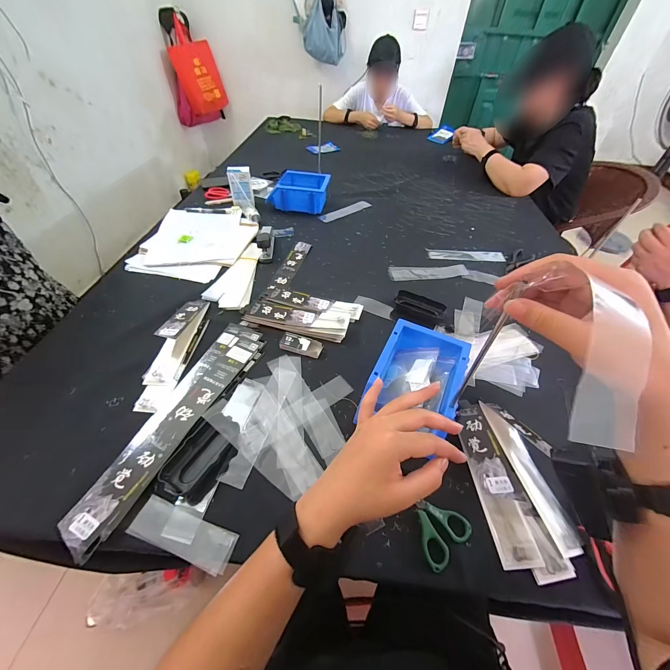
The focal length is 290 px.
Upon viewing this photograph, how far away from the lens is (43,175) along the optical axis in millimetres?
1123

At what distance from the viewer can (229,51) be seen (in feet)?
5.84

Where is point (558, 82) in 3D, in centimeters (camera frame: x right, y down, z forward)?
(73.6, -83.2, 97.4)

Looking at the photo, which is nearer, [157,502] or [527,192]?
[157,502]

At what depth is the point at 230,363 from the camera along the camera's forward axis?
51.5cm

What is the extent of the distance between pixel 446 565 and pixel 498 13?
2.76 metres

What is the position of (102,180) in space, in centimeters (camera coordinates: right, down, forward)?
(-107.4, -71.3, 136.2)

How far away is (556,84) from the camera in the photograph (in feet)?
3.22

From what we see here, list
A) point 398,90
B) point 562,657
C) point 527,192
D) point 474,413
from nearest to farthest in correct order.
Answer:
point 474,413
point 562,657
point 527,192
point 398,90

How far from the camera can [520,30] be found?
1.81 m

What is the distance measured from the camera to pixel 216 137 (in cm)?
208.9

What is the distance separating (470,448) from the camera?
1.405ft

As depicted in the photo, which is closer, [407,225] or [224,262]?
[224,262]

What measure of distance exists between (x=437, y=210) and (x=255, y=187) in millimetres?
583

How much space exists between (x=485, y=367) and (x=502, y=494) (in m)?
0.23

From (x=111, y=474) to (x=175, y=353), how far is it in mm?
205

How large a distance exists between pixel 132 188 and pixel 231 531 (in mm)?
1798

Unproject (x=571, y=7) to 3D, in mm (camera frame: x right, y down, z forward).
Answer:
(1370, -1894, 1715)

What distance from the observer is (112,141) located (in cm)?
137.2

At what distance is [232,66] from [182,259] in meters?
1.88

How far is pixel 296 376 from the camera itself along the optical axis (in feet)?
1.70

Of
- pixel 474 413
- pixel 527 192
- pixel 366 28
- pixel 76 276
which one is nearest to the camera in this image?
pixel 474 413

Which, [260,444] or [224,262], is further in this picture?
[224,262]
